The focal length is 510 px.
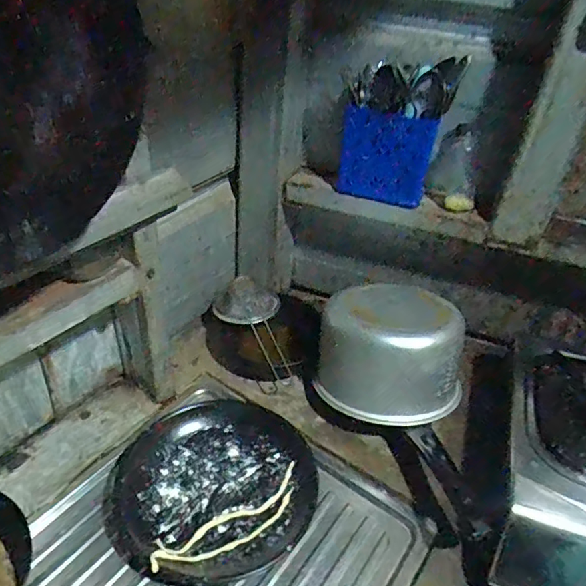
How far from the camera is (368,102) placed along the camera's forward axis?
732 millimetres

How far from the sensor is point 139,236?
62.0cm

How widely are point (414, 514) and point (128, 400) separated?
45.4cm

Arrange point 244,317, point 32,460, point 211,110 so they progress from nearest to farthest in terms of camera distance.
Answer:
point 32,460, point 211,110, point 244,317

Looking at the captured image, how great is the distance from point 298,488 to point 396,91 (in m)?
0.56

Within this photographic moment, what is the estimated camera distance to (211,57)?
0.74 m

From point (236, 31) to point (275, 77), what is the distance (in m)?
0.08

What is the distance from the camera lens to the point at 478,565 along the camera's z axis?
63.0cm

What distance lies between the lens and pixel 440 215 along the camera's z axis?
0.79m

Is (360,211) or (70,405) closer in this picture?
(70,405)

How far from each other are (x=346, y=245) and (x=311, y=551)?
0.50 meters

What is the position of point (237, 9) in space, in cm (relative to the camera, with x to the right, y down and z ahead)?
(-7.5, -38.7, 70.1)

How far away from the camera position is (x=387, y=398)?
770 mm

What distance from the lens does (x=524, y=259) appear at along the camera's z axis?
0.79 meters

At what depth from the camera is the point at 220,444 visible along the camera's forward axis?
75.1 cm

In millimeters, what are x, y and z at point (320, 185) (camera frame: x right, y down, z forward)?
(46, -178, 853)

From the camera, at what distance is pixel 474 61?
2.244 ft

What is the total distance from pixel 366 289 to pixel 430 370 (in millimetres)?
209

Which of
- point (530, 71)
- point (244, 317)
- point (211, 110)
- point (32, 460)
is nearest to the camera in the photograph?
point (530, 71)

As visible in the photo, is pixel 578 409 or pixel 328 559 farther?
pixel 578 409

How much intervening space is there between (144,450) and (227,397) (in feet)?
0.50

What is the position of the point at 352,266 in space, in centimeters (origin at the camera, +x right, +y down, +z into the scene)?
(10.8, -4.8, 94.4)

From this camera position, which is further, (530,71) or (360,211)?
(360,211)
